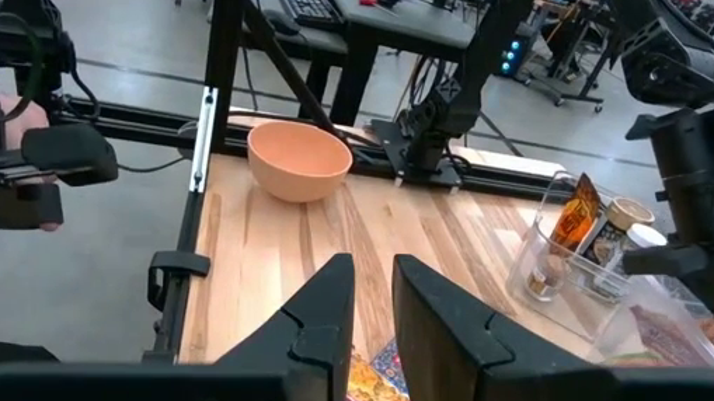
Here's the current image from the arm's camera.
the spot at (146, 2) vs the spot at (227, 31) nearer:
spot at (227, 31)
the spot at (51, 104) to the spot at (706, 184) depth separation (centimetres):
20.4
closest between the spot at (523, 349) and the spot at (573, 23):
spot at (523, 349)
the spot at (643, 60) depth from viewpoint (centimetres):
46.1
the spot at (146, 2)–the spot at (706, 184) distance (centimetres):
460.1
